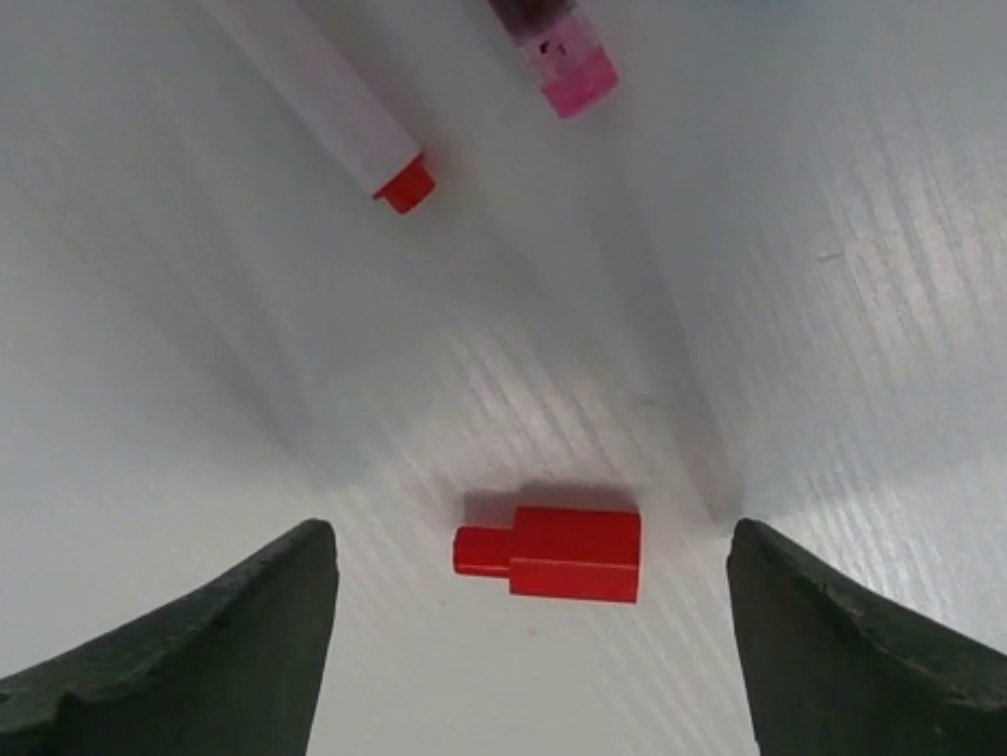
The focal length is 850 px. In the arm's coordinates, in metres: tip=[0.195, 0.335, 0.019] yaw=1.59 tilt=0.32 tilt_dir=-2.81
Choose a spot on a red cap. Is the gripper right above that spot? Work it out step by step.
Red cap: pixel (561, 553)
Spot straight below the gripper: (533, 517)
Error right in the image ~ 0.006 m
Error up in the image ~ -0.004 m
Image right, in the arm's axes = (cos(yaw), sin(yaw)) = (cos(1.59), sin(1.59)) = (-0.019, 1.000)
Image up, in the arm's axes = (-sin(yaw), cos(yaw)) = (-1.000, -0.019)
Move = error right * image right + error up * image up = 0.006 * (-0.019, 1.000) + (-0.004) * (-1.000, -0.019) = (0.004, 0.006) m
Target = tip + move = (0.195, 0.335) + (0.004, 0.006) = (0.199, 0.341) m
Distance to move = sqrt(0.004**2 + 0.006**2) = 0.007 m
Lined up (within 0.02 m)? 0.007 < 0.02, so yes
